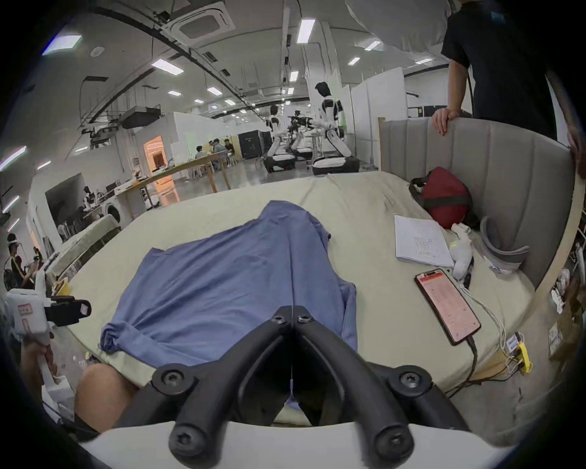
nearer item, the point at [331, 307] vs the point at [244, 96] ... The point at [331, 307]
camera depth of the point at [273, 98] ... 6.197 m
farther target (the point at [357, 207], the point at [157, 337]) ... The point at [357, 207]
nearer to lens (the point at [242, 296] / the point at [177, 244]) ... The point at [242, 296]
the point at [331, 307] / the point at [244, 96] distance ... 8.729 m
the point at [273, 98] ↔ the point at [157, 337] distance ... 8.710 m
